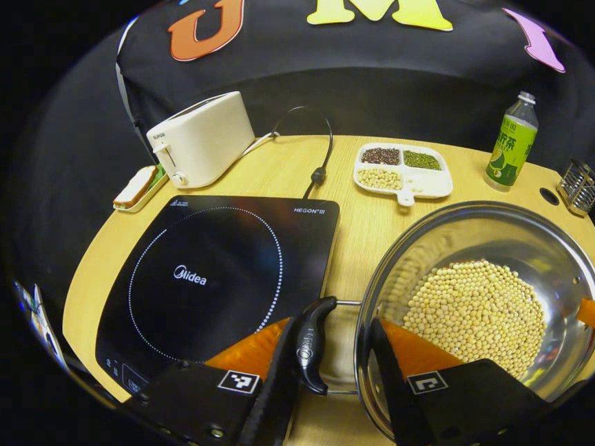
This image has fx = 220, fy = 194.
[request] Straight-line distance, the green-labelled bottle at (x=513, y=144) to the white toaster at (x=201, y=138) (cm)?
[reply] 49.1 cm
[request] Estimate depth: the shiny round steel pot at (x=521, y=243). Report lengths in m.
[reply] 0.135 m
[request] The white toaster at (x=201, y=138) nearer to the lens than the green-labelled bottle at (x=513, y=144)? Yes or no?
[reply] no
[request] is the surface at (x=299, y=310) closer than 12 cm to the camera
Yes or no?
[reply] no
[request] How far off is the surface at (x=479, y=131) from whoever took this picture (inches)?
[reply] 14.7 in
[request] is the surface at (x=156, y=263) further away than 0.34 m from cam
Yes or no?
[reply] no
